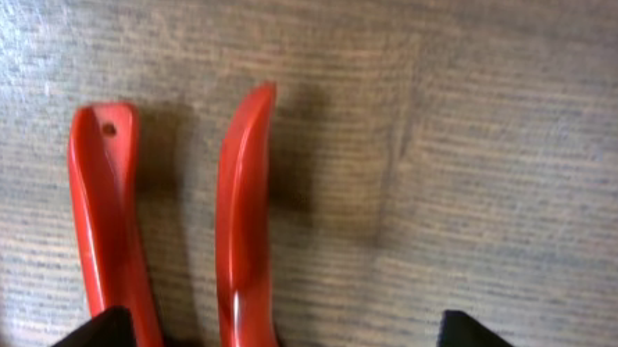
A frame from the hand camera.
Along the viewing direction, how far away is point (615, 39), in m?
Around 0.105 m
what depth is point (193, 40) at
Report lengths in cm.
Around 10.6 cm
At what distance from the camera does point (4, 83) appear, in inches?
Around 4.3 in
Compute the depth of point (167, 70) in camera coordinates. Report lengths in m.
Around 0.108 m
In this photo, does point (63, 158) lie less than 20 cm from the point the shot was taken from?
Yep
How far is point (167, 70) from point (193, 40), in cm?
Around 1.0 cm
